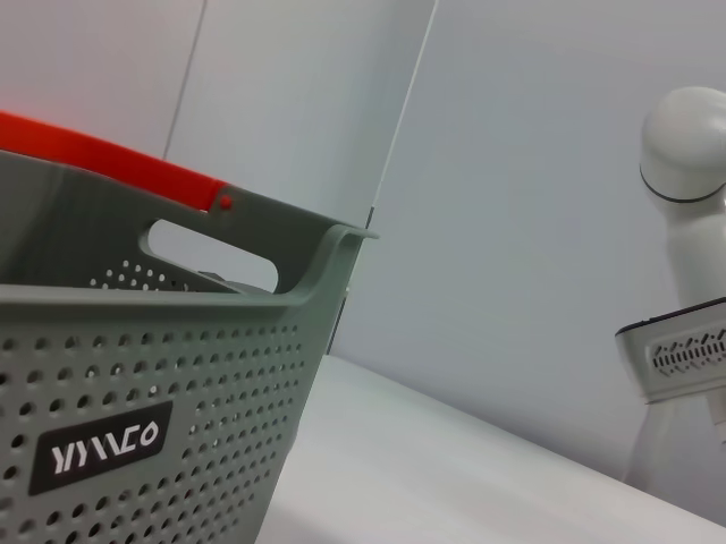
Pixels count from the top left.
### between the surface at (531, 314) and the surface at (322, 343) which is further from camera
The surface at (531, 314)

### how far away is the surface at (572, 364) from the surface at (322, 343)
54cm

### Need to know the nearer one: the surface at (95, 521) or the surface at (555, 387).
The surface at (95, 521)

### I need to know which is nearer the camera, the surface at (269, 342) or the surface at (572, 364).
The surface at (269, 342)

### If I'm looking through this camera, how far away is the surface at (374, 367)?
92cm

### Distance from the surface at (95, 521) to the surface at (269, 342)?
10cm

